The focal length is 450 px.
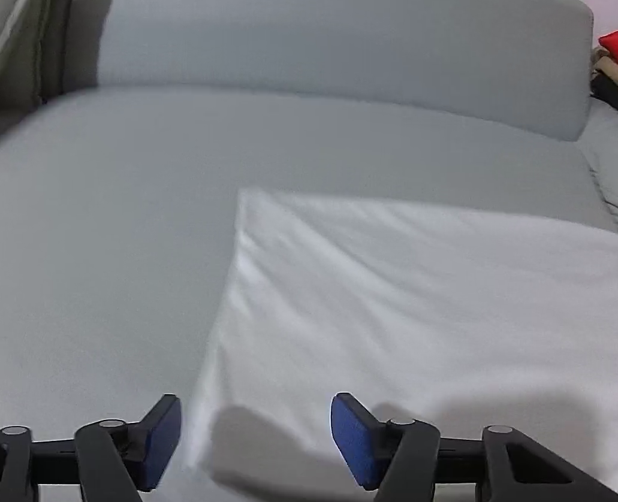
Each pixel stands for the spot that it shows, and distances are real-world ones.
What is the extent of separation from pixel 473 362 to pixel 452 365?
0.01 meters

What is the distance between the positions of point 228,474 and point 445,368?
134 mm

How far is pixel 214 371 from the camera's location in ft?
0.76

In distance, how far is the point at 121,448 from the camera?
0.286 feet

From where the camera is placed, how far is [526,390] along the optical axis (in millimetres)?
228

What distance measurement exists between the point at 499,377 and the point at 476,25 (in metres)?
0.55

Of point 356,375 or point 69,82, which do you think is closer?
point 356,375

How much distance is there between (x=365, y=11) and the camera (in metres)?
0.58

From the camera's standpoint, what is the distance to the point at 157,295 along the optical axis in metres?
0.27

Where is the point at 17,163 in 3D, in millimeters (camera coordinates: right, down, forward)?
(-318, -107, 407)

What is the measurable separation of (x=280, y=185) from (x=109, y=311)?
0.621ft

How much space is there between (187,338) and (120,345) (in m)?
0.04

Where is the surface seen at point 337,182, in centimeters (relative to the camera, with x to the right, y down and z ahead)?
(2.6, -6.2, 39.8)

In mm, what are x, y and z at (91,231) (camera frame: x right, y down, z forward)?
(-169, -18, 318)

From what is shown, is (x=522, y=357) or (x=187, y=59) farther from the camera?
(x=187, y=59)

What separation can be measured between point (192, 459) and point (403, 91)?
57.3 centimetres

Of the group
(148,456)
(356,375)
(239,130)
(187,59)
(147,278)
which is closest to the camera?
(148,456)

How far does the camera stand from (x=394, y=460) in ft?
0.27

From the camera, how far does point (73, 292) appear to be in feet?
0.87

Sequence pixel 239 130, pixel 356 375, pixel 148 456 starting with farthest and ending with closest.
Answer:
pixel 239 130
pixel 356 375
pixel 148 456

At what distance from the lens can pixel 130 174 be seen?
39.1 centimetres

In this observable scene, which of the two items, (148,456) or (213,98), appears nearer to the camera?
(148,456)

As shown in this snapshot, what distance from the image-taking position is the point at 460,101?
24.07 inches
